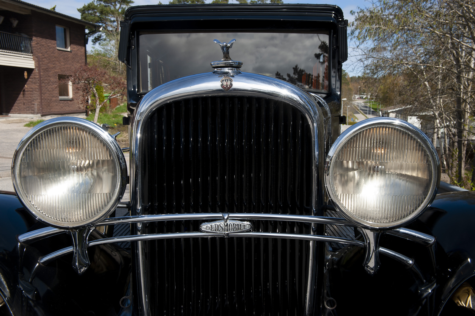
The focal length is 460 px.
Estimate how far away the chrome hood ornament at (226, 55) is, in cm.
134.0
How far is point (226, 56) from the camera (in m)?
1.295
